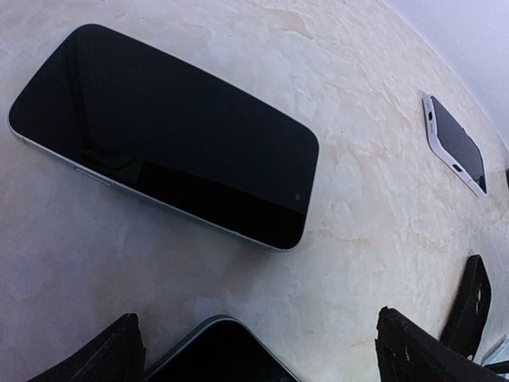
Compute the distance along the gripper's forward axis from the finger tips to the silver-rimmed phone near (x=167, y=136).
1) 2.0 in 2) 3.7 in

1)

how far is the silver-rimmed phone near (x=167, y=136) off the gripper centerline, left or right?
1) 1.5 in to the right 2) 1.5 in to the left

2)

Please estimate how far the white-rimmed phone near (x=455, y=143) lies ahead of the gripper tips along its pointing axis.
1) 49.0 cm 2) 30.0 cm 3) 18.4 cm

3)

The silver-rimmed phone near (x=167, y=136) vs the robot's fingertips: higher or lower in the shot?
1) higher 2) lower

1)

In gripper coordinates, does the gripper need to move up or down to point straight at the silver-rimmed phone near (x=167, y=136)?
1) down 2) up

2)

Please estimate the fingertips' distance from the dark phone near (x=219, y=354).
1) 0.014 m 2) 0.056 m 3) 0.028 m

3)

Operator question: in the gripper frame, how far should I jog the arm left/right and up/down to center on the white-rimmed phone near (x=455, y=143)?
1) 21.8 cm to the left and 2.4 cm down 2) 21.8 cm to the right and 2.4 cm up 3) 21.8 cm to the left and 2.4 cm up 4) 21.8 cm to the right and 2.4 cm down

2)

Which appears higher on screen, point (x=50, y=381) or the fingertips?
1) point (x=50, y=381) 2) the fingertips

2)

